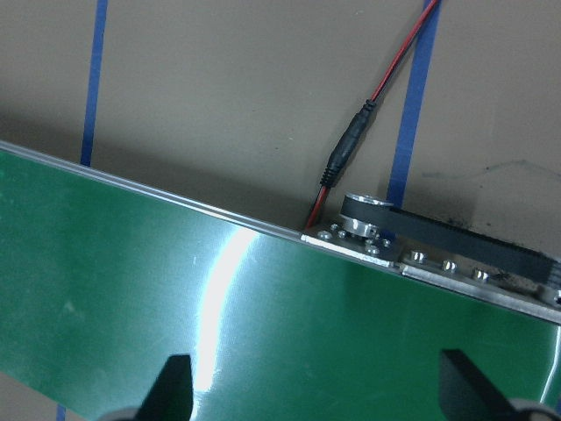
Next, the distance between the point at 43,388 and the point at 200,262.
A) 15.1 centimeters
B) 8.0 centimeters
A)
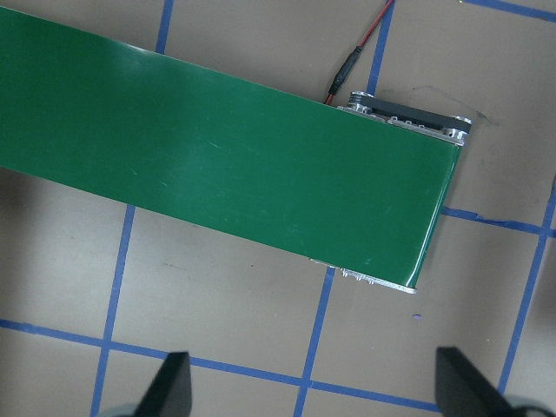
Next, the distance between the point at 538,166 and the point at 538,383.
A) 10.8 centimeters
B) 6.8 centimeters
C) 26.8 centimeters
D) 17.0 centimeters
C)
